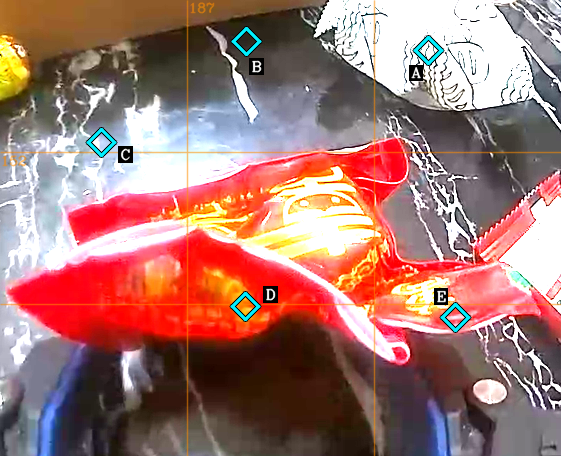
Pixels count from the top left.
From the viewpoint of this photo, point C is 16.1 centimetres away.
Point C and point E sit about 13.2 centimetres from each other.
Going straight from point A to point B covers 8.2 centimetres.
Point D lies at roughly 8.6 centimetres from the camera.
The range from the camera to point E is 8.5 centimetres.
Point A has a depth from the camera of 16.8 centimetres.
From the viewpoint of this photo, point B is 20.2 centimetres away.
